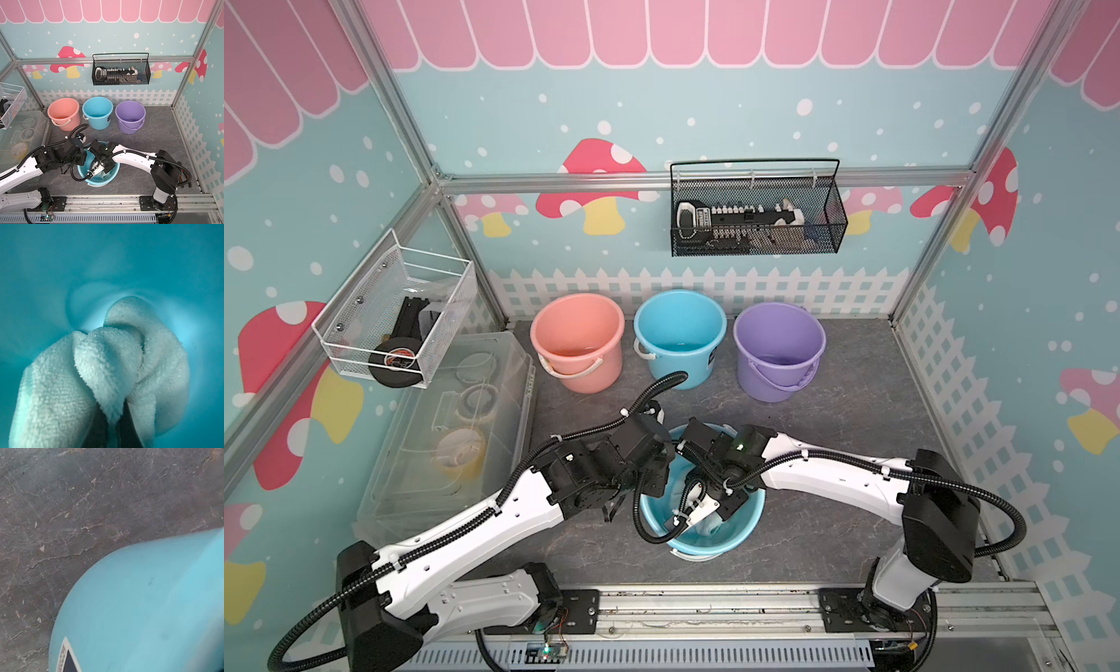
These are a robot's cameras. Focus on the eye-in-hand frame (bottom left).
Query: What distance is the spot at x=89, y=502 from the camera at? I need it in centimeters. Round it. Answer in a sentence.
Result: Along the camera's viewing axis, the spot at x=89, y=502 is 30 centimeters out.
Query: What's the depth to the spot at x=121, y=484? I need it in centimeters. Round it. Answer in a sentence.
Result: Looking through the camera, the spot at x=121, y=484 is about 31 centimeters away.
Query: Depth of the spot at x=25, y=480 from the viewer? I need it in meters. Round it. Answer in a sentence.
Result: Seen from the camera, the spot at x=25, y=480 lies at a depth of 0.29 meters.
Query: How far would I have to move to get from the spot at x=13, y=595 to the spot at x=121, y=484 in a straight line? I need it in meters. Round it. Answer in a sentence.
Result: From the spot at x=13, y=595 to the spot at x=121, y=484 it is 0.16 meters.
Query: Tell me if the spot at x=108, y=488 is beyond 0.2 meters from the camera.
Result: yes
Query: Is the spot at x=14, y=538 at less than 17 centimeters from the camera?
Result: no
